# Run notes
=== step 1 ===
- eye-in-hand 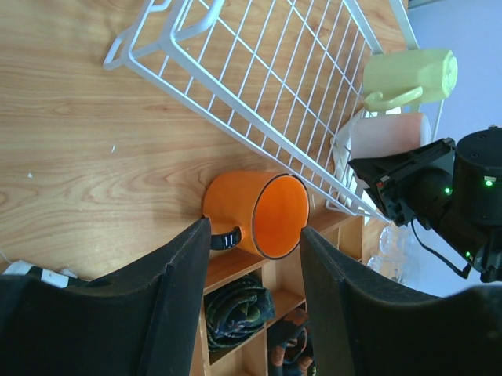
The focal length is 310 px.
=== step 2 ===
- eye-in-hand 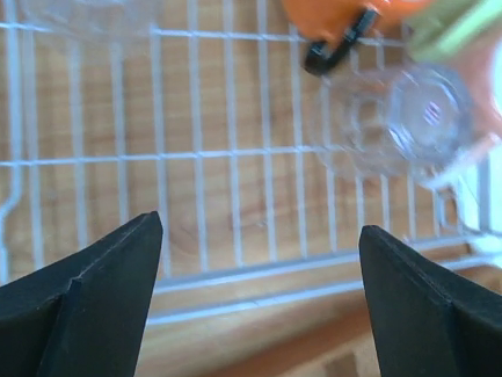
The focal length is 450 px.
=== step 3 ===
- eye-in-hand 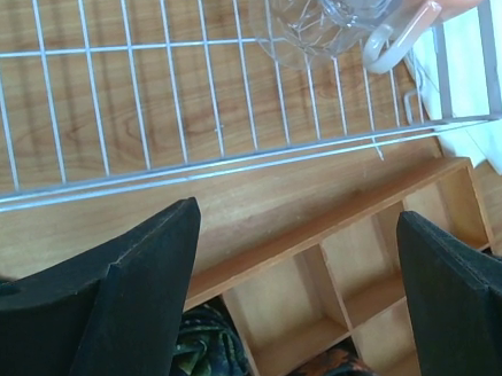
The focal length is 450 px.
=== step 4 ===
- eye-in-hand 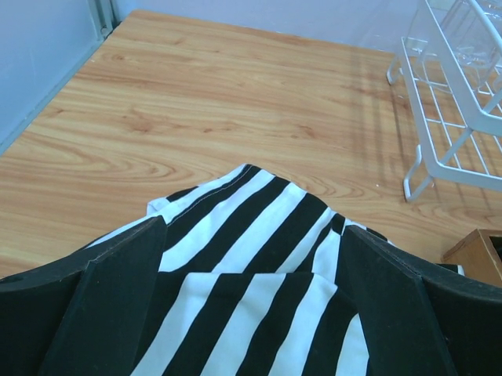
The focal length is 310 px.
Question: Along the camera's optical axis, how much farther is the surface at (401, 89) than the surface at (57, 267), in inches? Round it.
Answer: How much farther the surface at (401, 89) is than the surface at (57, 267) from the camera: 14 in.

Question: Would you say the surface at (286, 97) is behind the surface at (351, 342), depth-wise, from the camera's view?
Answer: Yep.

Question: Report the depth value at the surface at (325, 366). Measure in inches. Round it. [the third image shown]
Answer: Relative to the camera, the surface at (325, 366) sits at a depth of 13 in.

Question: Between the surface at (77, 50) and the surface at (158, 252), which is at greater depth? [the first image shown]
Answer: In terms of distance to the camera, between the surface at (77, 50) and the surface at (158, 252) the larger belongs to the surface at (77, 50).

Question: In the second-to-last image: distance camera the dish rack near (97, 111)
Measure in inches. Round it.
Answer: From the look of it, the dish rack near (97, 111) is 14 in from the camera.

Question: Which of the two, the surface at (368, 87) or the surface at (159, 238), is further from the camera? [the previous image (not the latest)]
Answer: Between the surface at (368, 87) and the surface at (159, 238), the one lying at greater depth is the surface at (368, 87).

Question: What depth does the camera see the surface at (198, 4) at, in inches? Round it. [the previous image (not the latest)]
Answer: Along the camera's viewing axis, the surface at (198, 4) is 14 in out.

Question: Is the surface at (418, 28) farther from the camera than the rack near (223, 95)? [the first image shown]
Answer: Yep.

